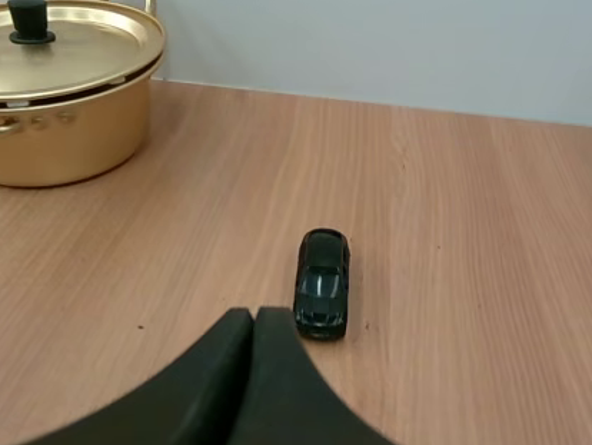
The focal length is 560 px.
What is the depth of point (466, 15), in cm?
43.8
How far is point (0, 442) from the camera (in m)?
0.22
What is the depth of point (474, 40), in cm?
44.9
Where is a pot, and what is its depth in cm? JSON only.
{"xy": [33, 85], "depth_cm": 31.5}
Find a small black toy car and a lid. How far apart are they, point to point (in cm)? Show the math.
Small black toy car: pixel (322, 278), depth: about 28.0 cm
Lid: pixel (26, 49), depth: about 34.9 cm
Offset in the image plane: about 22.9 cm
Depth offset = 34.9 - 28.0 = 6.9 cm
Distance = sqrt(offset in the image plane^2 + depth offset^2) = sqrt(22.9^2 + 6.9^2) = 23.9 cm
